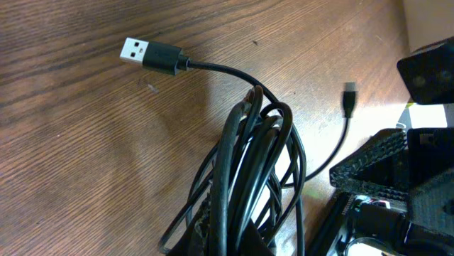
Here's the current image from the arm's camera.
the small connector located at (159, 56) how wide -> I'd estimate 20 millimeters.
